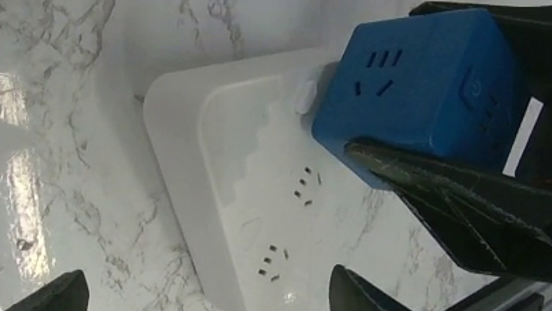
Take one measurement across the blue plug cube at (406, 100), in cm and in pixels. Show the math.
True size ≈ 8.7 cm
Endpoints: (317, 114), (525, 83)
Size in the image = √((525 - 317)² + (114 - 83)²) = 210 px
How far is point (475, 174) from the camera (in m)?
0.192
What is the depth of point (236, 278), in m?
0.249
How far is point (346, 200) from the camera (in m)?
0.347
